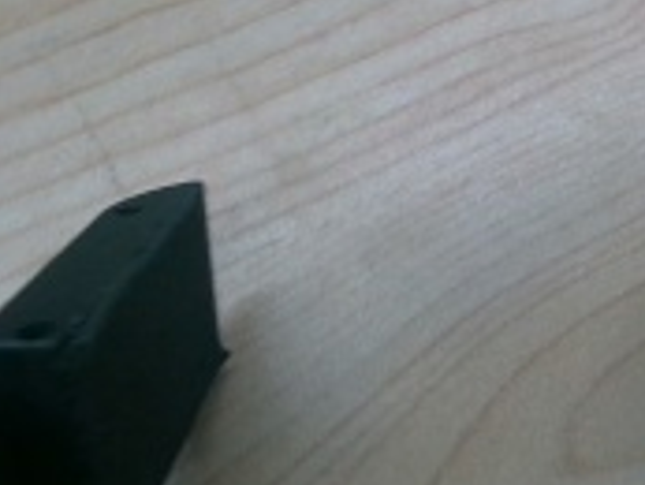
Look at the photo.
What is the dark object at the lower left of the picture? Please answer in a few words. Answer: Apparently part of the gripper.
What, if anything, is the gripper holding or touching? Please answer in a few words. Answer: Nothing visible.
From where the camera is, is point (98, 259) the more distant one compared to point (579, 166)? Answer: no
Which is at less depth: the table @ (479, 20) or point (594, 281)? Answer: point (594, 281)
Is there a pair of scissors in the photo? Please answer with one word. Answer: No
